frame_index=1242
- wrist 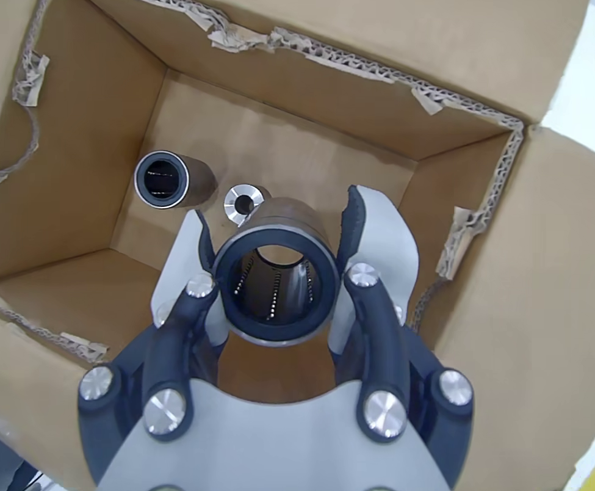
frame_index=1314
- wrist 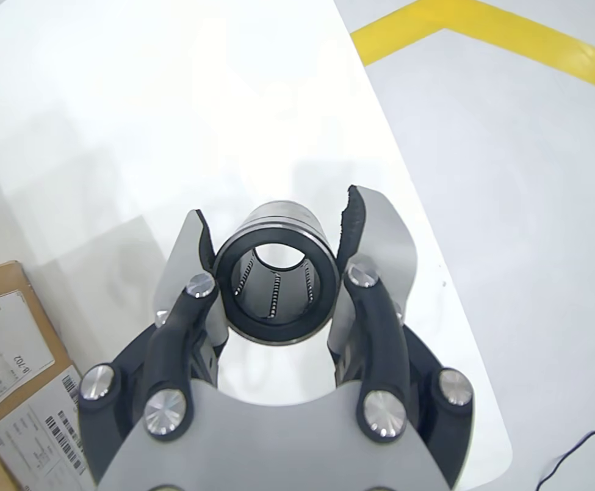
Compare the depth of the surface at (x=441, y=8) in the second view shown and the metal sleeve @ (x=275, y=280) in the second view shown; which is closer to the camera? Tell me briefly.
I'd say the metal sleeve @ (x=275, y=280) in the second view shown.
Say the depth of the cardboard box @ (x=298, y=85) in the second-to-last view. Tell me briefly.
0.199 meters or so.
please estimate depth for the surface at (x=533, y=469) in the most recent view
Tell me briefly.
Roughly 0.945 meters.
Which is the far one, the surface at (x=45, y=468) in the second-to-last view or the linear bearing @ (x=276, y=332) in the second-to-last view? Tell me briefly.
The surface at (x=45, y=468) in the second-to-last view is more distant.
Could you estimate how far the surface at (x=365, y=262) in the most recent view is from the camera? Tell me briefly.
Close to 0.088 meters.
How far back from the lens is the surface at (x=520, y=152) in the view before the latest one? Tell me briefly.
I'd estimate 0.145 meters.
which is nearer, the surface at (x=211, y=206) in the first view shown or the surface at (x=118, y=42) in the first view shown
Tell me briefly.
The surface at (x=118, y=42) in the first view shown is nearer the lens.
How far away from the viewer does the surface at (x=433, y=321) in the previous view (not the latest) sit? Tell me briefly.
Depth: 0.175 meters.
